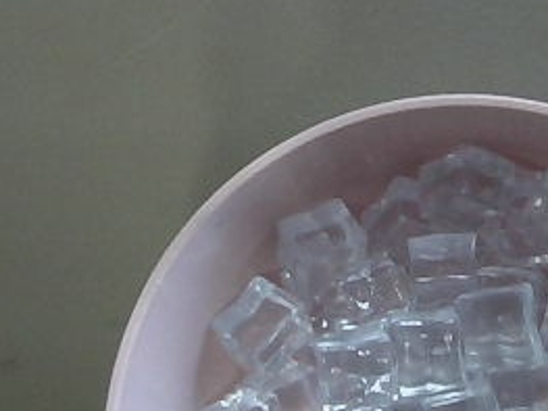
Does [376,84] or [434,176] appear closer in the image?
[434,176]

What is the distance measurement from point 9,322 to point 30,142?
0.072m

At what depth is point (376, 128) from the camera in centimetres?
27.8

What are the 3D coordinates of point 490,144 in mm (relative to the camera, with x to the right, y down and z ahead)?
(67, -19, 293)

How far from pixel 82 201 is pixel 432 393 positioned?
6.64 inches

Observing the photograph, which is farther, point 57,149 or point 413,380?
point 57,149

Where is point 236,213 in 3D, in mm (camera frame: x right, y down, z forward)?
(-11, 2, 292)

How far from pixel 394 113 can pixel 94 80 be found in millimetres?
166

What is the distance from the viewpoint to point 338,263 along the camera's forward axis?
1.059 feet

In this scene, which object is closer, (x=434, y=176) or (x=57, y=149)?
(x=434, y=176)

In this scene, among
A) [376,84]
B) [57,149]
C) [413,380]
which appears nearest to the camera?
[413,380]

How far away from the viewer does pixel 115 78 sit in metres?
0.394

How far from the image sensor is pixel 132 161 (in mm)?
390

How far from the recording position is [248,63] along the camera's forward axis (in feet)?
1.253

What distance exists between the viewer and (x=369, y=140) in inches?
11.34

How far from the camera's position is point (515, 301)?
11.55 inches

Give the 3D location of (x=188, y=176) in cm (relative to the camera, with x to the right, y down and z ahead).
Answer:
(-3.3, -1.2, 38.5)

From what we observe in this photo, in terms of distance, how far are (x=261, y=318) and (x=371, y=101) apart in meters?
0.099

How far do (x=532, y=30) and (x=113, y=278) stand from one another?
7.46 inches

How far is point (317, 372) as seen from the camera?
0.314 m

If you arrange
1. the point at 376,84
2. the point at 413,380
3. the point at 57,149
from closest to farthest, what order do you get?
the point at 413,380, the point at 376,84, the point at 57,149

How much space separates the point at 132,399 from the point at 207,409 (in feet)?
0.148

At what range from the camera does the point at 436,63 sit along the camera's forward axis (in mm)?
365
